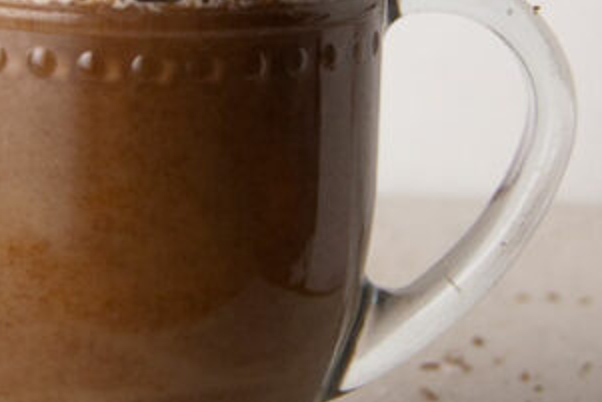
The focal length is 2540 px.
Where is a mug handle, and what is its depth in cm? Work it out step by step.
Position in the image: (507, 205)
Edges: (379, 377), (519, 1)
Size in pixels = √((519 − 379)² + (377 − 1)²) = 401 px
True size ≈ 7.6 cm
Depth = focal length × true size ÷ size in pixels = 2540 × 7.6 ÷ 401 = 48.1 cm
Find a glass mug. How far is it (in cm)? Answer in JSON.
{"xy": [159, 249], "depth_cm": 43.8}
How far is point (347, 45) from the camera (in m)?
0.455
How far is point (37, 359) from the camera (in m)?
0.450
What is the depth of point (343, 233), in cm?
46.4
